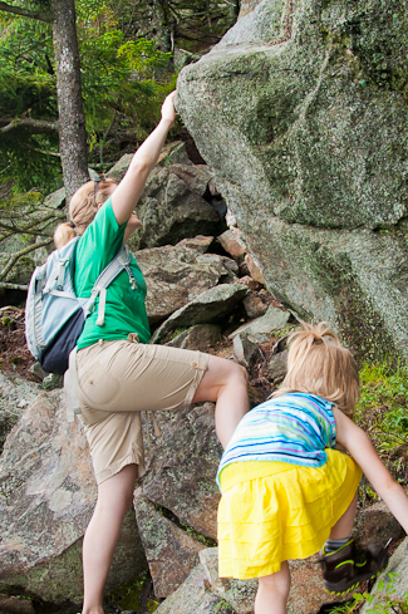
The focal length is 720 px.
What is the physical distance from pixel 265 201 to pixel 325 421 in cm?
298

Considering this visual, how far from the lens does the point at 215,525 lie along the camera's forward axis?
20.3 feet

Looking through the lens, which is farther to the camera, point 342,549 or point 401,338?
point 401,338

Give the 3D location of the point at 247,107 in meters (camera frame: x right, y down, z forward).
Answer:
(0.38, -1.66, 6.14)

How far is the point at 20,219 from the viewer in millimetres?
12351

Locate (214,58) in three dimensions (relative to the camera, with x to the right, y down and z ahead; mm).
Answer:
(100, -2139, 6383)

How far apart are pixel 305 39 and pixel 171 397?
3.01 meters

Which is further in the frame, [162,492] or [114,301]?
[162,492]

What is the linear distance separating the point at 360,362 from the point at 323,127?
203 cm

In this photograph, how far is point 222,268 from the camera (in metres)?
9.67

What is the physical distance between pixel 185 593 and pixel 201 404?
5.80 feet

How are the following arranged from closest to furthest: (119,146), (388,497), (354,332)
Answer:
(388,497) → (354,332) → (119,146)

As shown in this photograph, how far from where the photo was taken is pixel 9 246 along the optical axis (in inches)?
577

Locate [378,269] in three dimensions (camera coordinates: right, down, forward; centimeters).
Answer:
(142, -30, 580)

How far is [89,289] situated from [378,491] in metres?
2.61

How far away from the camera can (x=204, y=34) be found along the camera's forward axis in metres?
13.8

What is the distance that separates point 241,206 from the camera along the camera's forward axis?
22.3 feet

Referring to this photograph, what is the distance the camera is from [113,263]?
17.7ft

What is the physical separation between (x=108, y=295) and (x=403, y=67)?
2770 mm

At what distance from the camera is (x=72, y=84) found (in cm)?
1138

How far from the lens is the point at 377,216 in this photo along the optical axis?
18.7 feet

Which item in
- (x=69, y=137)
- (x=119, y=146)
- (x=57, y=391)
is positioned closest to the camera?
(x=57, y=391)
